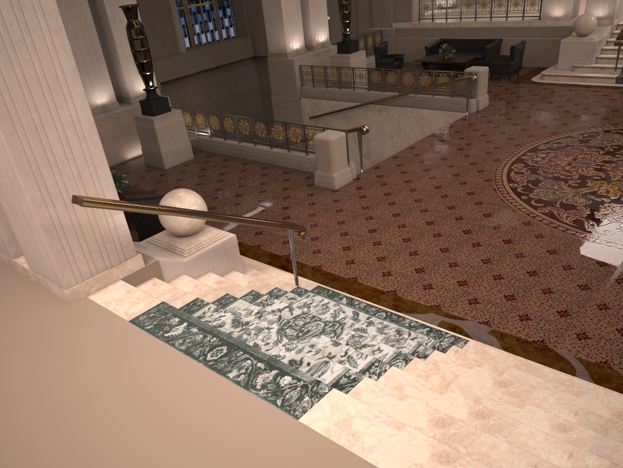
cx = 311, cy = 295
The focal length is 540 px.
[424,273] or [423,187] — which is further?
[423,187]

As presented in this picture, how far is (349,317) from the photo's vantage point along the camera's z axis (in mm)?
4789

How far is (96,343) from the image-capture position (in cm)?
396

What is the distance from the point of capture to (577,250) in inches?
244

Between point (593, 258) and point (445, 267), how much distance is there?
1.63 meters

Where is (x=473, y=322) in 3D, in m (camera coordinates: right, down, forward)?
(1.59, 0.26, 5.29)

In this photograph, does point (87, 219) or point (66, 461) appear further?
point (87, 219)

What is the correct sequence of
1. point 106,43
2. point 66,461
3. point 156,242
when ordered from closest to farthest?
point 66,461 → point 156,242 → point 106,43

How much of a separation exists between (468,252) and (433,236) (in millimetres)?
593

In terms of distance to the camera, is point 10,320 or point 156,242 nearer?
point 10,320

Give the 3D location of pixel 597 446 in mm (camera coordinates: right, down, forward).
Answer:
(1700, 895, 3189)

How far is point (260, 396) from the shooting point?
329 cm

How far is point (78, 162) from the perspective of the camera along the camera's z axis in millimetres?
4208

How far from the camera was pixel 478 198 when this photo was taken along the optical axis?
770 centimetres

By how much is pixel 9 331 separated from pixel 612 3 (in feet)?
48.2

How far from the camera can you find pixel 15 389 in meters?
3.61

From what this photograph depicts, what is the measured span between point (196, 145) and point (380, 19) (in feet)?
30.1

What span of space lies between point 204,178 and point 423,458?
795 centimetres

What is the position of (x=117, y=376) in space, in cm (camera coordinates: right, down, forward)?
(-131, 54, 361)

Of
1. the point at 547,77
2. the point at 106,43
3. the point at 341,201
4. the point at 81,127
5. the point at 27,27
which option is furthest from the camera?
the point at 547,77

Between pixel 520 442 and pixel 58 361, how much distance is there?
10.3 feet

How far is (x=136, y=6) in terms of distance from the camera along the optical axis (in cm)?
927

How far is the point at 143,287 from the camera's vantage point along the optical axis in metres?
4.87
